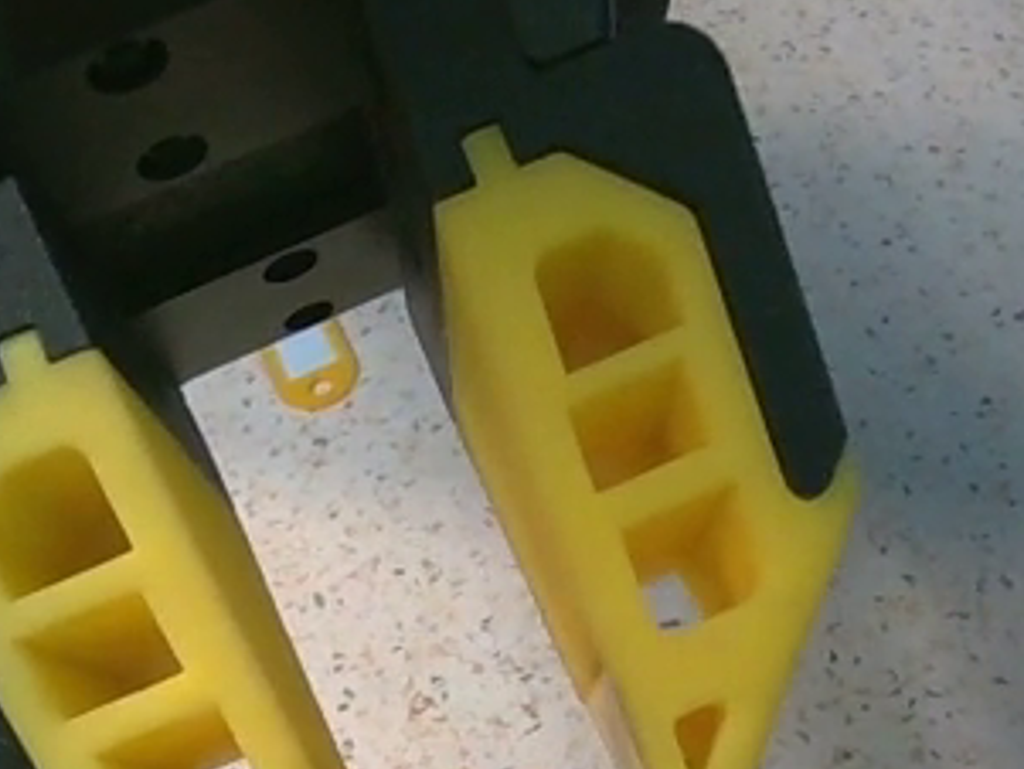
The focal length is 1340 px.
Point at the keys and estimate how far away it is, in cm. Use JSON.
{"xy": [314, 362], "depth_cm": 35.6}
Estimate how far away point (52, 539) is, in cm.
11.3
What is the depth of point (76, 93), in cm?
10.9
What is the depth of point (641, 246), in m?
0.109
